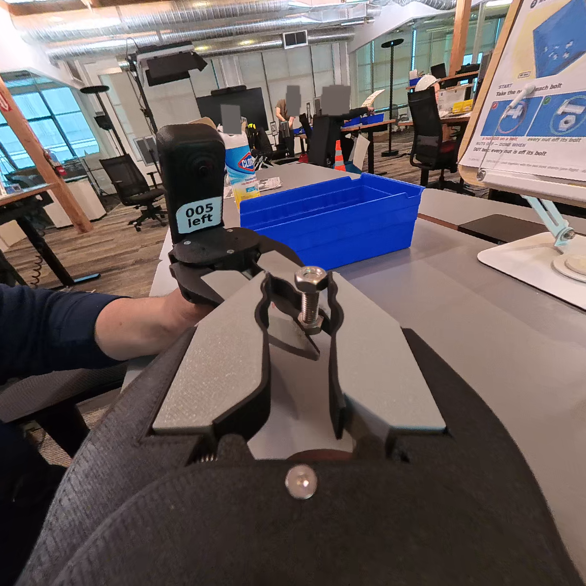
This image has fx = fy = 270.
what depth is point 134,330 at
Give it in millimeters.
approximately 322 mm

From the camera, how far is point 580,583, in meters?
approximately 0.039 m

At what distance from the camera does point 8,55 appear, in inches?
approximately 152.4 in

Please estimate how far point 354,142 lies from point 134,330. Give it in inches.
approximately 179.7 in

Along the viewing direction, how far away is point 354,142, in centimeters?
approximately 407.9 cm

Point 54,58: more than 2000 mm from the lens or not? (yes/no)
yes

